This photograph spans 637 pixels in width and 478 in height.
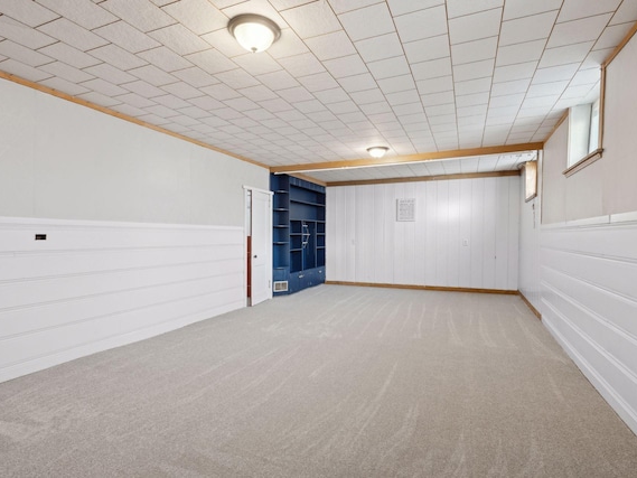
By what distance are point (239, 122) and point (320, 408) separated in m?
3.37

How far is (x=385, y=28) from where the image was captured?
2.28 metres

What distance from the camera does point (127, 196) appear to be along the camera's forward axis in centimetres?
400

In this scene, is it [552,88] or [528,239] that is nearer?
[552,88]

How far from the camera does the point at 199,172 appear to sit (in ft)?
16.6

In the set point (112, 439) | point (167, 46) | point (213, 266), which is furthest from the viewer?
point (213, 266)

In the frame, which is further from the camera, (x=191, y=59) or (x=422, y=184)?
(x=422, y=184)

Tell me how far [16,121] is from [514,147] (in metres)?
6.11

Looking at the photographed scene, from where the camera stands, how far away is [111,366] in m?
3.27

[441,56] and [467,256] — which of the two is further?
[467,256]

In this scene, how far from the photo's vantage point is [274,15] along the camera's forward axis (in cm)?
216

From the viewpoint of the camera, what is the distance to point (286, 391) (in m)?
2.71

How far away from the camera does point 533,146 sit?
4950mm

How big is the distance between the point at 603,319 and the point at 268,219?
5358 mm

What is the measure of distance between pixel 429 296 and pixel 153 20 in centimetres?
645

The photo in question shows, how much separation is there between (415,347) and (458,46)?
2963mm

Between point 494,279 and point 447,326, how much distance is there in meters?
3.39

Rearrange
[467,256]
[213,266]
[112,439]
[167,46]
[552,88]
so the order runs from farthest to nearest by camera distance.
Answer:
[467,256] > [213,266] > [552,88] > [167,46] > [112,439]

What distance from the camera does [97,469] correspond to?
1.82 metres

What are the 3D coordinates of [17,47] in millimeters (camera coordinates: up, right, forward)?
(1445, -2267, 2582)

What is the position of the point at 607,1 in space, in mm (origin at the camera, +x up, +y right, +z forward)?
(1433, 1747, 1969)

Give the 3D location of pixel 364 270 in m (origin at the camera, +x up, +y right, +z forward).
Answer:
(-0.80, 1.19, 8.53)

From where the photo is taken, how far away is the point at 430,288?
25.6ft
